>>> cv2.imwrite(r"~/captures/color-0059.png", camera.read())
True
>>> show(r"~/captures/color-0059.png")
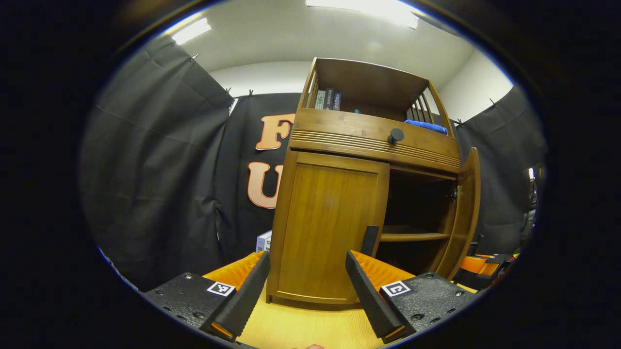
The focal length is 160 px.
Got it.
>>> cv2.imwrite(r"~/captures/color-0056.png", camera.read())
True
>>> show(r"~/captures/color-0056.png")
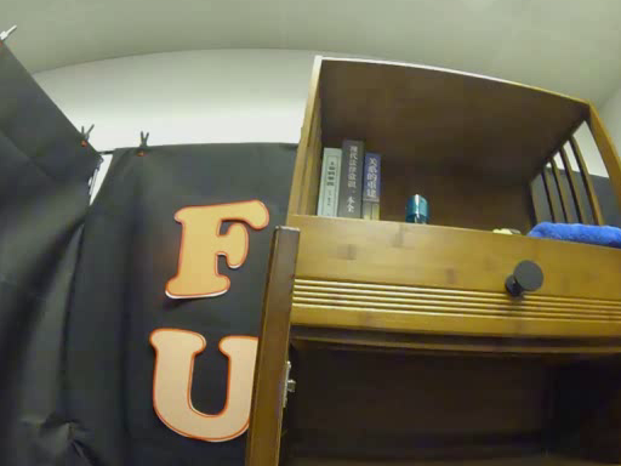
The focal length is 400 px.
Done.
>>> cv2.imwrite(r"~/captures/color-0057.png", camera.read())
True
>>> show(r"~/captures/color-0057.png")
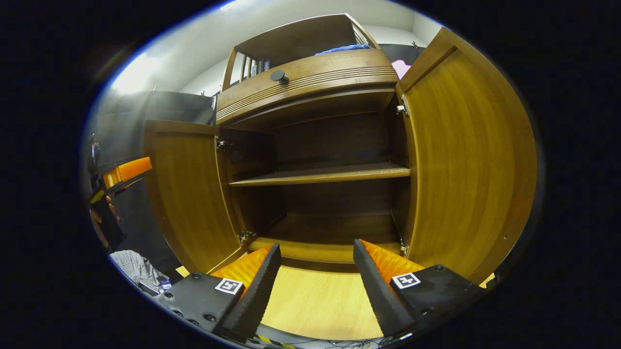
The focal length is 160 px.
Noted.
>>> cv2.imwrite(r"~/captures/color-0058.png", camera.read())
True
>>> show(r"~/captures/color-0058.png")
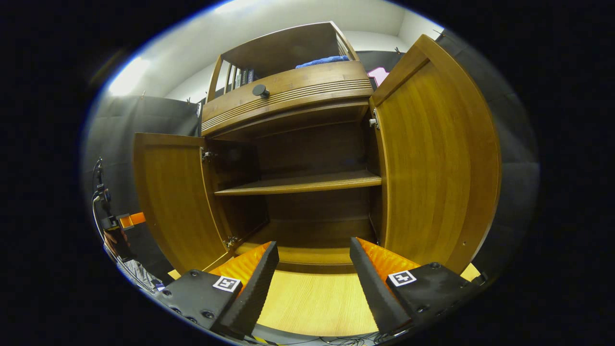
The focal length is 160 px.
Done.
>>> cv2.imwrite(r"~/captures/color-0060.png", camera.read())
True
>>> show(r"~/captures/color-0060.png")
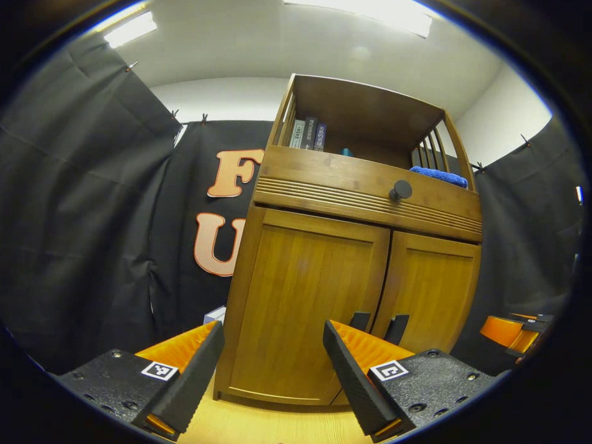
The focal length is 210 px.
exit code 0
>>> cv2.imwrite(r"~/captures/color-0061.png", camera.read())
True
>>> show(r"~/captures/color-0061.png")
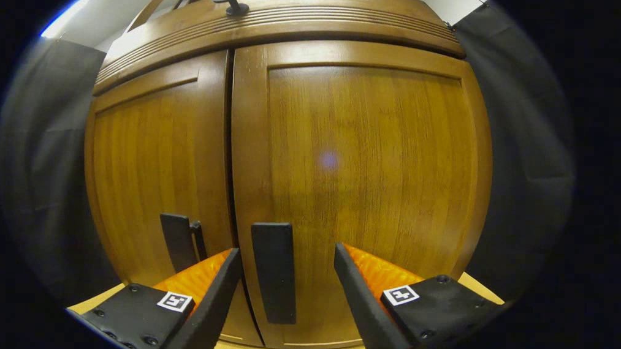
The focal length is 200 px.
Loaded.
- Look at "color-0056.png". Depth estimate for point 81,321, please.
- 89.0 centimetres
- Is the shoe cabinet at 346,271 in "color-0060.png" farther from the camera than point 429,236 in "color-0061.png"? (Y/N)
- Y
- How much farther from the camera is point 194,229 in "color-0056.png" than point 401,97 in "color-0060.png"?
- 45.3 centimetres
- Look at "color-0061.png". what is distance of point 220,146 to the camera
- 15.9 centimetres
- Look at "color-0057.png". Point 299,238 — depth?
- 55.1 centimetres
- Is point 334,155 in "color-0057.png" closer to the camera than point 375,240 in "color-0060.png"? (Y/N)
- N
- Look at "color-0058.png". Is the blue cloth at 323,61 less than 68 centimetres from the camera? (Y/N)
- Y
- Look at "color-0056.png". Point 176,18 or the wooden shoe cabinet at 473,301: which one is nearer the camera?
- the wooden shoe cabinet at 473,301
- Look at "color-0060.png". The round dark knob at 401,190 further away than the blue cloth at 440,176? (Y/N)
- N
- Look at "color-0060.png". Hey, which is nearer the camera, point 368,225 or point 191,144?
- point 368,225
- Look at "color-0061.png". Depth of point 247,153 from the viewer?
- 15.8 centimetres
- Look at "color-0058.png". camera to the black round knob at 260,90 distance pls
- 33.0 centimetres
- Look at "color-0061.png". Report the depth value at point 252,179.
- 16.0 centimetres
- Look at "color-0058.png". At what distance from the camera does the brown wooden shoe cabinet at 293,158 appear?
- 70.8 centimetres
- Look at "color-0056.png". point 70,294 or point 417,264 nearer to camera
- point 417,264
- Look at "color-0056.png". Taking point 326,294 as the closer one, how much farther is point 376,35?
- 176.4 centimetres
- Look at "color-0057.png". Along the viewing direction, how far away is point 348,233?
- 54.8 centimetres
